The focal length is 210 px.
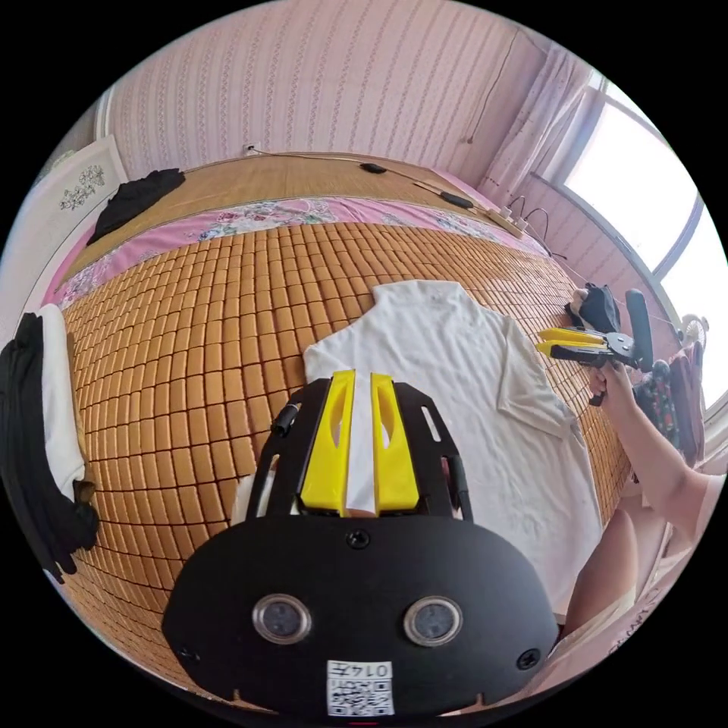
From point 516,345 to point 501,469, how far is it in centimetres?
24.7

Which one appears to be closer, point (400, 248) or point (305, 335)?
point (305, 335)

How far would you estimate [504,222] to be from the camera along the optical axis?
29.50 inches

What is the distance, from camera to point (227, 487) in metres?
0.174

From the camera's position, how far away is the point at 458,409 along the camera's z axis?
27.2cm

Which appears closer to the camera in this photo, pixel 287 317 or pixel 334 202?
pixel 287 317

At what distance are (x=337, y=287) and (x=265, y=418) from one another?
0.225 m

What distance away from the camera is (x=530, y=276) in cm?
55.8

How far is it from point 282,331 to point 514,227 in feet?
3.717

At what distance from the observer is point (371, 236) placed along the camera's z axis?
1.376 ft

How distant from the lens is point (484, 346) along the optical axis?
33.6 cm

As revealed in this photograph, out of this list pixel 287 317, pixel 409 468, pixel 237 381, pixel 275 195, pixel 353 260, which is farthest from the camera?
pixel 275 195

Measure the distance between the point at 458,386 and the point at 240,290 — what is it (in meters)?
0.368

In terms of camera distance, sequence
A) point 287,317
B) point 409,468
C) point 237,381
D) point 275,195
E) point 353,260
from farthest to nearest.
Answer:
1. point 275,195
2. point 353,260
3. point 287,317
4. point 237,381
5. point 409,468

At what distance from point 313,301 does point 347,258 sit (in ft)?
0.430

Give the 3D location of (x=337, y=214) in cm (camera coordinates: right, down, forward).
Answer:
(-8.0, -39.5, 45.2)

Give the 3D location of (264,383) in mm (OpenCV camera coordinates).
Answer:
(-124, 15, 237)

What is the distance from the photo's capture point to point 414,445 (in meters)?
0.078

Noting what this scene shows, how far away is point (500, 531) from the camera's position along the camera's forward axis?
20.0 centimetres

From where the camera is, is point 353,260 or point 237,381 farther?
point 353,260

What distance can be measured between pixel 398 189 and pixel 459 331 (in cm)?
71.9

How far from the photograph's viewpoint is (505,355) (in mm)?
338

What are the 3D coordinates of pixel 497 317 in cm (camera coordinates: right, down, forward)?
(26.3, -10.8, 37.8)
